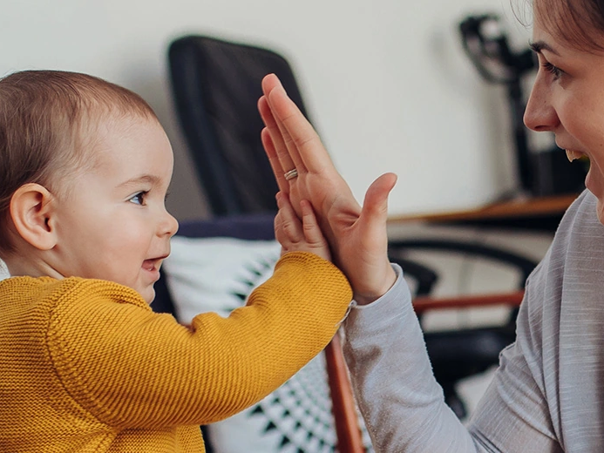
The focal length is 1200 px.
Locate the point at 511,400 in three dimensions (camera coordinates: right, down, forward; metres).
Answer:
(0.19, 0.16, 1.08)

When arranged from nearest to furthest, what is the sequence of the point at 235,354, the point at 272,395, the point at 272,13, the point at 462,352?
the point at 235,354 → the point at 272,395 → the point at 462,352 → the point at 272,13

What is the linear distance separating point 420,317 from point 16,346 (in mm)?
2124

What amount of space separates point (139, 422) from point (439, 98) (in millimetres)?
2231

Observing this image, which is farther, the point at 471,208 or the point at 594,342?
the point at 471,208

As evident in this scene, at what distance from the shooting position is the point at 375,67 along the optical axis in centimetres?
282

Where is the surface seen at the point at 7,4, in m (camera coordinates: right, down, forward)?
(-0.42, -0.32, 1.84)

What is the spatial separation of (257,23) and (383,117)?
1.53 ft

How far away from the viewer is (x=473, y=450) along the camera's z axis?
103 centimetres

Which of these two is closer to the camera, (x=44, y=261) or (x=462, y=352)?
(x=44, y=261)

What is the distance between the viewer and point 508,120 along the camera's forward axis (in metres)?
3.21

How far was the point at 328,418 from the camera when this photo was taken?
1.60 meters

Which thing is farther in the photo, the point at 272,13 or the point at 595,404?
the point at 272,13

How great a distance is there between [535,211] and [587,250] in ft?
5.25

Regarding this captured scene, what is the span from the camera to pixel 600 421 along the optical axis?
108 cm

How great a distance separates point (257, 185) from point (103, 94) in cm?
121

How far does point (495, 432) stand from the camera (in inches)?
42.4

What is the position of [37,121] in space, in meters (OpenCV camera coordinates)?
(-0.19, -0.08, 0.94)

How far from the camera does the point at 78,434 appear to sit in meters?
0.89

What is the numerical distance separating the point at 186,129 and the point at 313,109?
60 cm

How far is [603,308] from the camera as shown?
1067 mm

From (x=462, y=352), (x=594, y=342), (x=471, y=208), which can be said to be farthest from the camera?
(x=471, y=208)

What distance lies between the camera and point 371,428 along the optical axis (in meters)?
1.02
